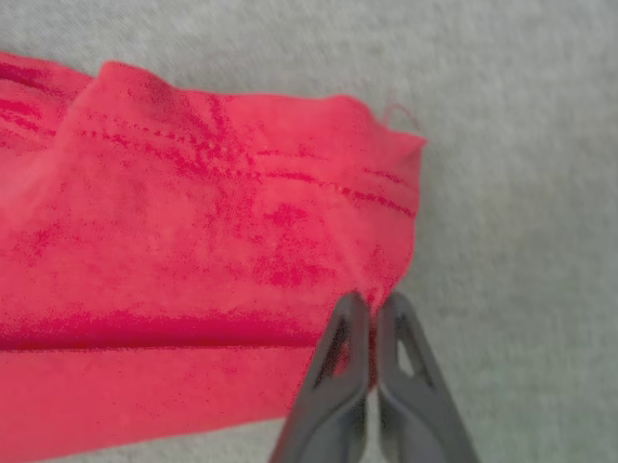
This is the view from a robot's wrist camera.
How far is the red hem @ (281,163) from me, looking through this camera? Round it.
Roughly 5 inches
Compute the depth of the point at (488,451) in camera coordinates. Round it.
Roughly 5 inches
What's the camera's distance to the point at (306,183)? Round it.
Roughly 5 inches
Please tell me the depth of the point at (228,399) as seen from the camera. Round it.
Roughly 6 inches
Let me know the depth of the point at (219,250). Round it.
Roughly 6 inches
Would you say the point at (273,229) sits under 4 inches away from the camera? Yes or no?
No
depth from camera for the point at (565,454)
Round it.
Roughly 5 inches
Please report the distance between the lens and the point at (467,290). Round it.
Roughly 5 inches
